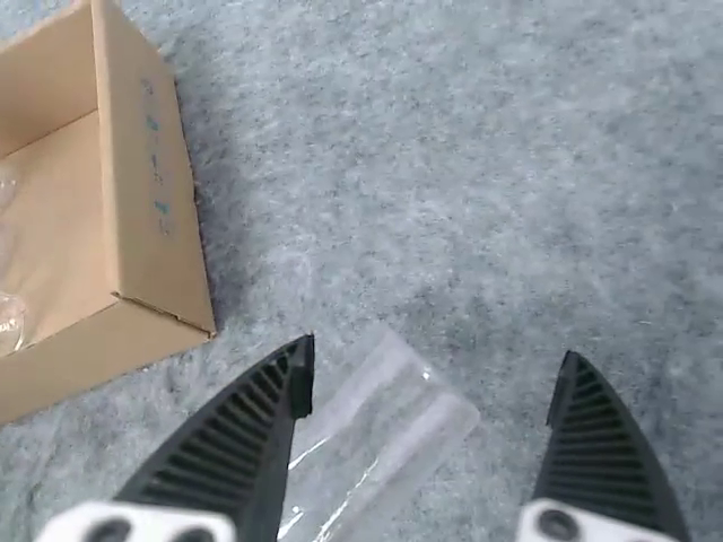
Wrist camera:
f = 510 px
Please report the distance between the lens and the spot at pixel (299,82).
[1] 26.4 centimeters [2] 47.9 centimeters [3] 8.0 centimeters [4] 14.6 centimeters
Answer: 1
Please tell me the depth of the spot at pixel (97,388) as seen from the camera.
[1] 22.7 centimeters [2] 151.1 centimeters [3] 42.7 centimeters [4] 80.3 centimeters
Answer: 1
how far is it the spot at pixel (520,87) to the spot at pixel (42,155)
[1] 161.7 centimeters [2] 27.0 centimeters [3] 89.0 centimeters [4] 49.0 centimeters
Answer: 2
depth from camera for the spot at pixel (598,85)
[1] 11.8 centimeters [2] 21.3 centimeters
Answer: 2
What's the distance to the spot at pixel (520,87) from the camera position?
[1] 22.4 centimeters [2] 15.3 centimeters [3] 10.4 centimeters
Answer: 1
